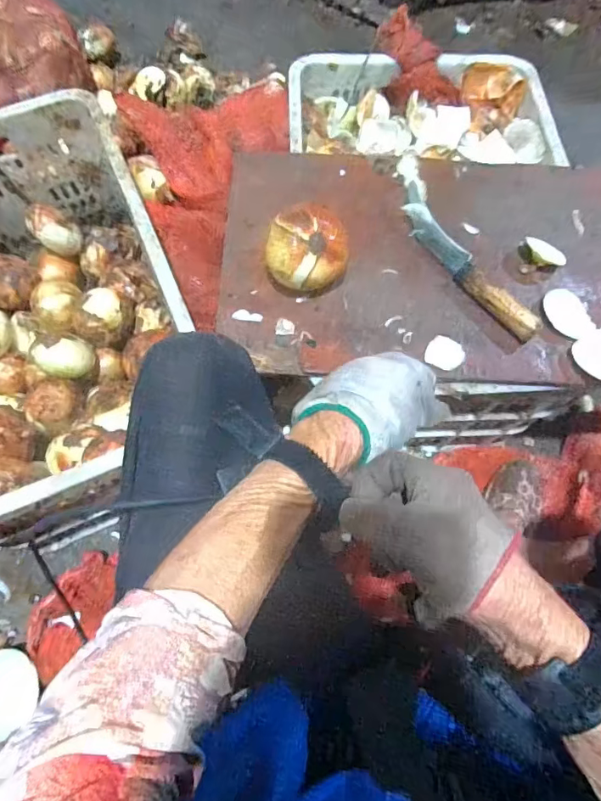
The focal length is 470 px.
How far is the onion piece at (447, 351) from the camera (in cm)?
49.5
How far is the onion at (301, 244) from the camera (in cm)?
49.4
